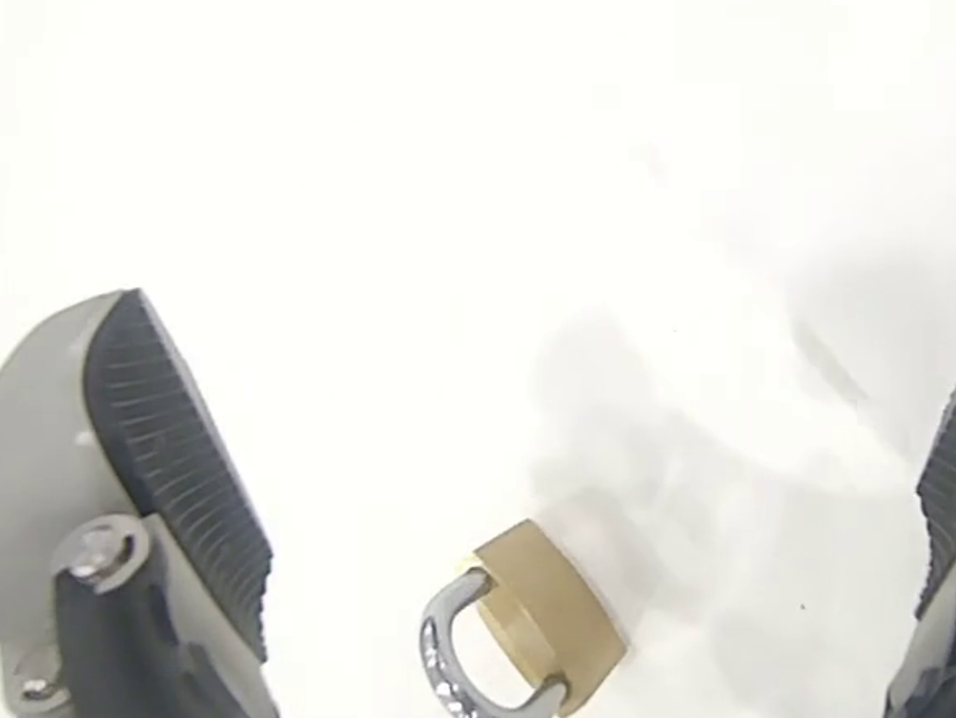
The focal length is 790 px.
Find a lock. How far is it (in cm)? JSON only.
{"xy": [551, 625], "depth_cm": 19.1}
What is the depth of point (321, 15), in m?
0.243
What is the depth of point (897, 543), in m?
0.188
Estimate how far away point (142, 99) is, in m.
0.270
